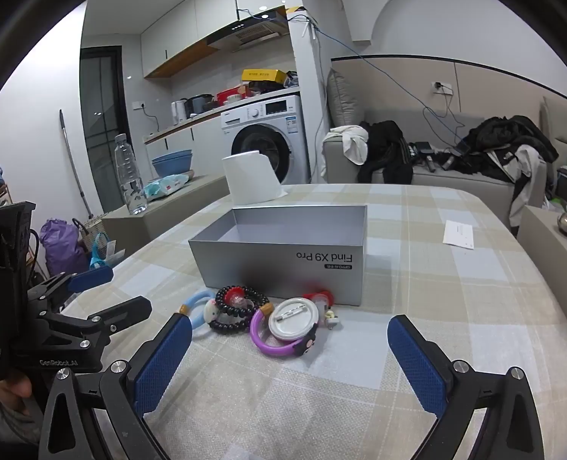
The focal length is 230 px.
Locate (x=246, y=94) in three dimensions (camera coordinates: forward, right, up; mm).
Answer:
(1754, -326, 1171)

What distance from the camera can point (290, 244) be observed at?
201 mm

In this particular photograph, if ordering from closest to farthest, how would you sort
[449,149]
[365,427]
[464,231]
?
[365,427] < [464,231] < [449,149]

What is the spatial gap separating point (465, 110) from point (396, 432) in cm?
203.0

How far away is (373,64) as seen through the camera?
140.9 cm

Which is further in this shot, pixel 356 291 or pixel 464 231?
pixel 464 231

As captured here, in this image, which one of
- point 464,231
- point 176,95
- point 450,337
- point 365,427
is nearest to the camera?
point 365,427

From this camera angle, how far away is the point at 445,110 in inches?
50.26

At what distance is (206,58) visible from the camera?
1.928m

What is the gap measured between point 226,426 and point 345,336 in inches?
4.63

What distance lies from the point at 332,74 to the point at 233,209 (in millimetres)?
1374

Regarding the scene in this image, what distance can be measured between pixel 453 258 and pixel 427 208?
0.585 feet

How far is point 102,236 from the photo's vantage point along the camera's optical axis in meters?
0.406

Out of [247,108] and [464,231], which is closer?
[464,231]

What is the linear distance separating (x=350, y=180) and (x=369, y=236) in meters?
0.935

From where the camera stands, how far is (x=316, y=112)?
51.92 inches

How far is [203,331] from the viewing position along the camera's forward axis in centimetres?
20.1

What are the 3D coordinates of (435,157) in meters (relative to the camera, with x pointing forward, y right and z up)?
(1.041, 0.825, 0.416)

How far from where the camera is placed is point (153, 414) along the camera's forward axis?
0.380 ft

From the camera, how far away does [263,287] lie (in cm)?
23.8

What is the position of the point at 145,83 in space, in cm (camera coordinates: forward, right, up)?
(189.9, -153.7, 167.1)

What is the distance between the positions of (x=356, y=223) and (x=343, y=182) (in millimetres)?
1006

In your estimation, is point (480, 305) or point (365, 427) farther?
point (480, 305)
